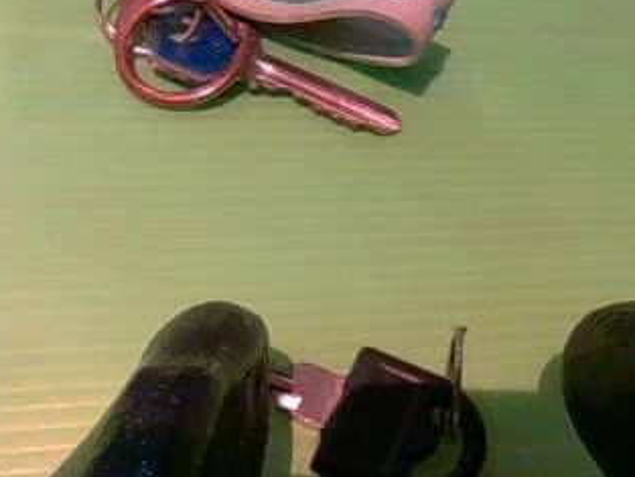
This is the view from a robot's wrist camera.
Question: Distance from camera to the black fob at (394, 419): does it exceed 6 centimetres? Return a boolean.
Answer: true

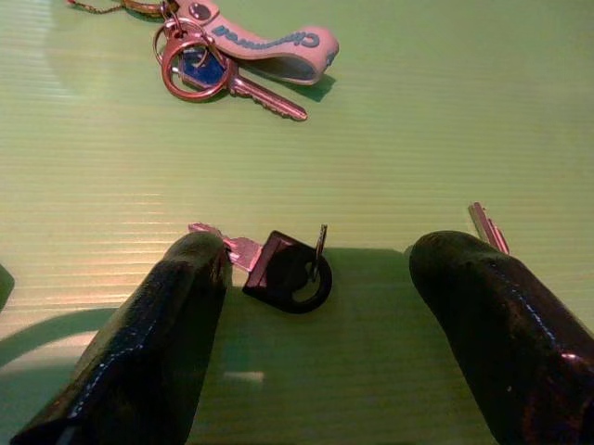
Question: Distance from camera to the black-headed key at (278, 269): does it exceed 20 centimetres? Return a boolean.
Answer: false

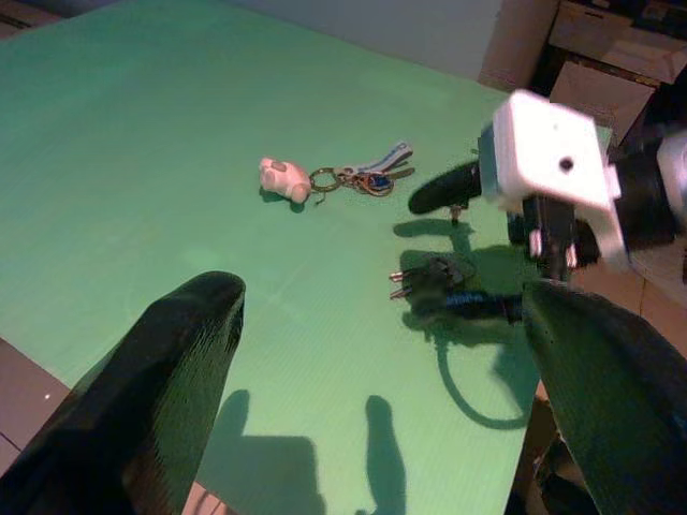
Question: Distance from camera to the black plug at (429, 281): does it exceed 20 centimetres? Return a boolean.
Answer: true

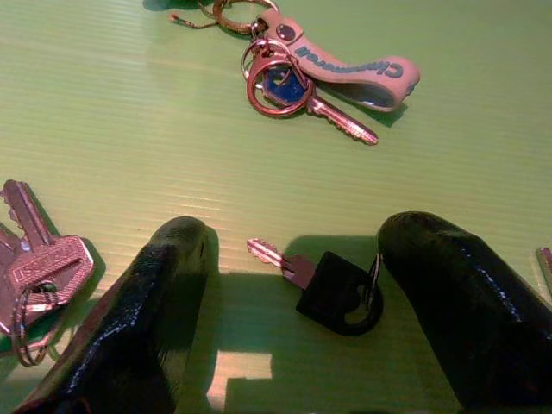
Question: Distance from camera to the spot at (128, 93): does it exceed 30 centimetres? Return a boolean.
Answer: false

